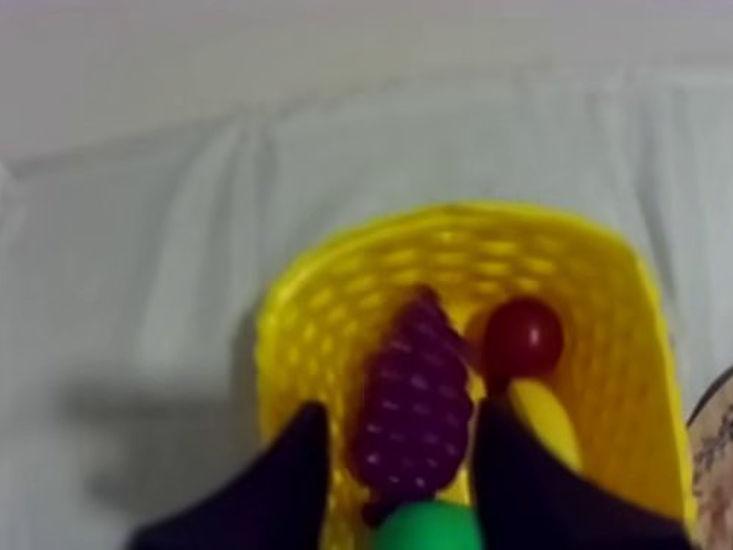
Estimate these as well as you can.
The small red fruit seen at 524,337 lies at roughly 30.7 cm from the camera.
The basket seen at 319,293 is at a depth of 27.0 cm.
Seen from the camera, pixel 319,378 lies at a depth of 28.4 cm.
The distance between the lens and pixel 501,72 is 40.2 cm.
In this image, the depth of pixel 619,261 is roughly 24.9 cm.
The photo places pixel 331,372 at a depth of 29.4 cm.
